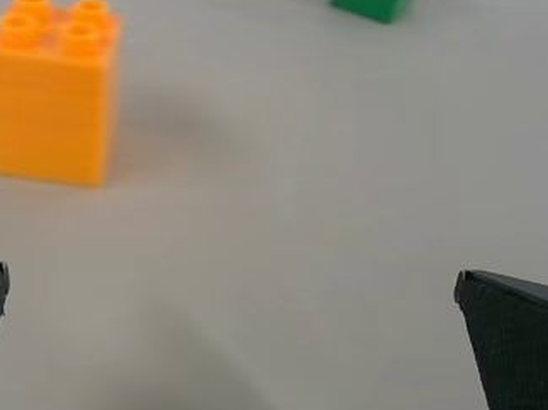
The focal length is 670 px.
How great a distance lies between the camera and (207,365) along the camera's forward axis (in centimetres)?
14.5

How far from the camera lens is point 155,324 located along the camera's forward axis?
152 millimetres

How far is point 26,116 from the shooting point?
17.8 cm

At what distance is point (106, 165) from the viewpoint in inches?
7.74

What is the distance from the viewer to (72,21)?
18.2cm

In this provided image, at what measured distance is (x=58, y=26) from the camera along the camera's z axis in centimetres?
18.4

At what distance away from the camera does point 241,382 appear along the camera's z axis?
143 millimetres

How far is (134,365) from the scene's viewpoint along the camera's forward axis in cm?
14.0

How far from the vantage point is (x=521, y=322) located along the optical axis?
0.292ft
